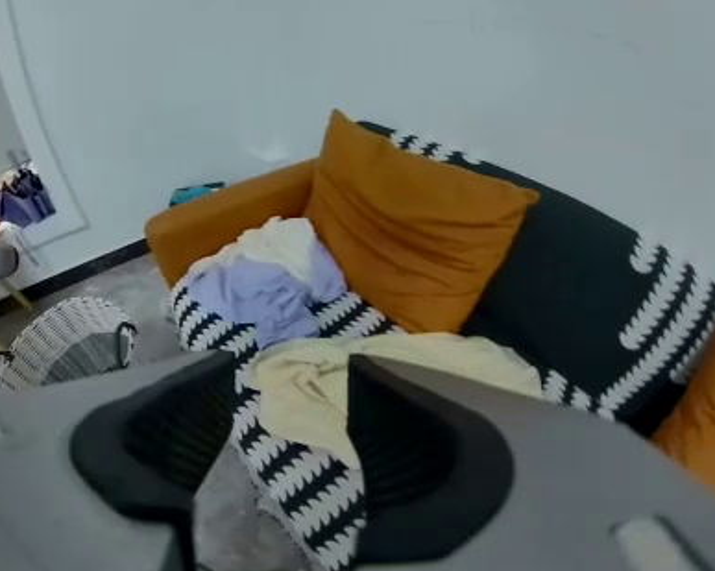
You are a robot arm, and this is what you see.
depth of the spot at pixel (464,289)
53.2 cm
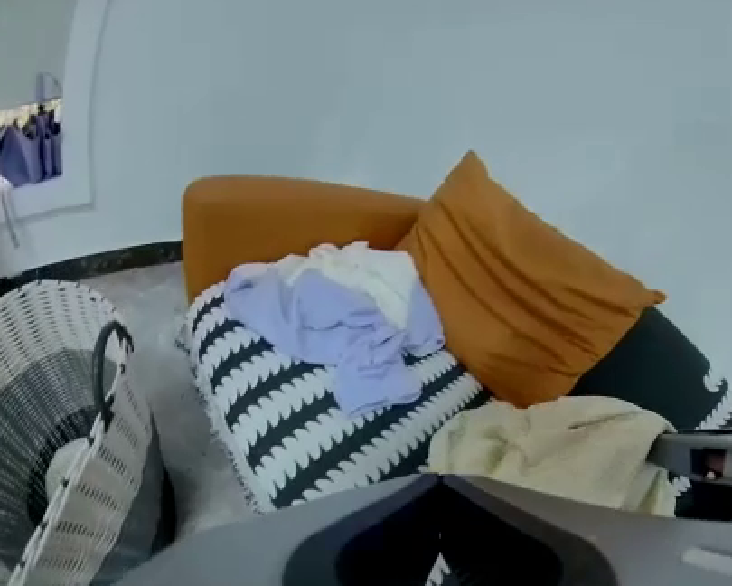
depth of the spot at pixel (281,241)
52.4 cm
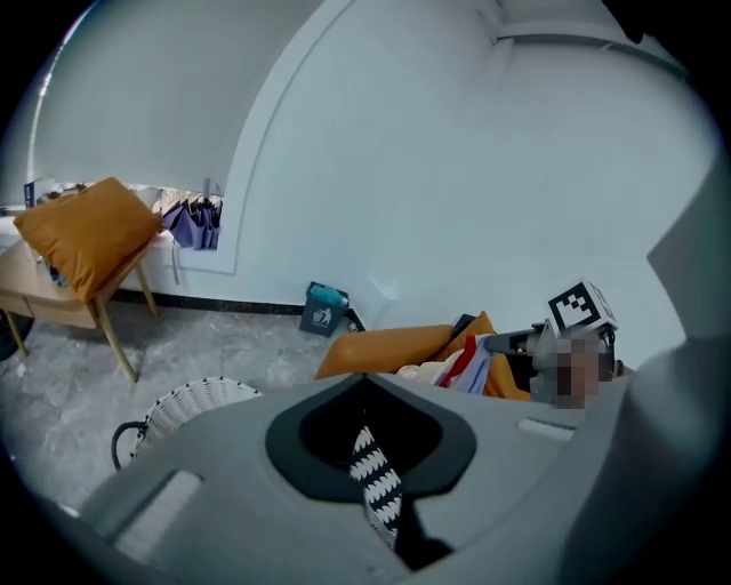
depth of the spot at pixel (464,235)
80.6 cm
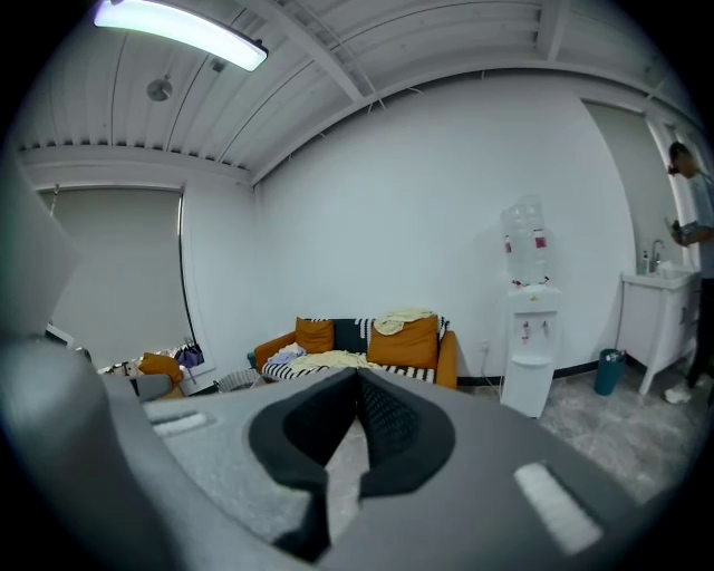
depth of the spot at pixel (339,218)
156.4 cm
